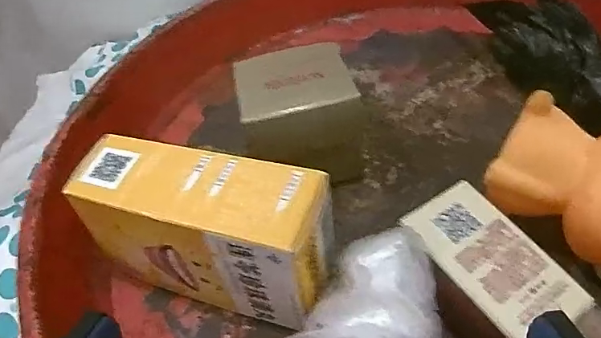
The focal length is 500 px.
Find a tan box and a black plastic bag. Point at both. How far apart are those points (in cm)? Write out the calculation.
Tan box: pixel (299, 103), depth ≈ 17.9 cm
Black plastic bag: pixel (584, 67), depth ≈ 19.6 cm
Gap across the image ≈ 12.7 cm
Depth gap = 19.6 - 17.9 = 1.7 cm
Total distance = sqrt(gap across the image^2 + depth gap^2) = sqrt(12.7^2 + 1.7^2) = 12.8 cm
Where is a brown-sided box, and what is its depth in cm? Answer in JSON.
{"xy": [496, 272], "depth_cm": 13.9}
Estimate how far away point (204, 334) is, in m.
0.167
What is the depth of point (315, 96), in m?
0.181
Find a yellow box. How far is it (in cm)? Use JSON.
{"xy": [206, 236], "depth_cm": 13.6}
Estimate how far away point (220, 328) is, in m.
0.167
